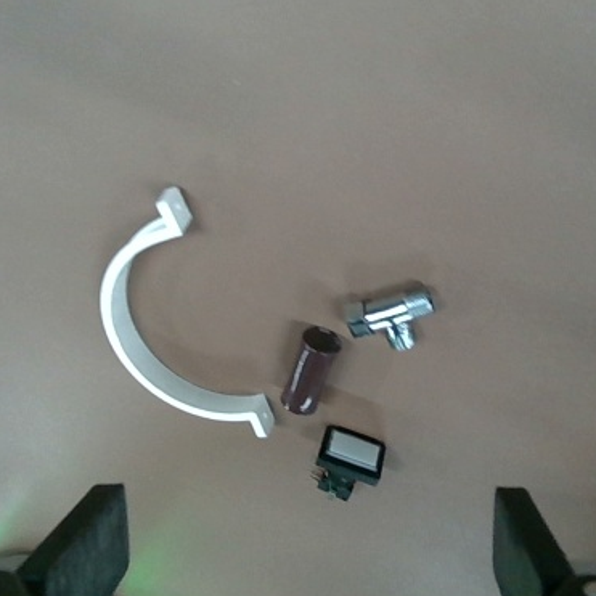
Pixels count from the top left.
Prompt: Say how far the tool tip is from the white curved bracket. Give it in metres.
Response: The gap is 0.34 meters.

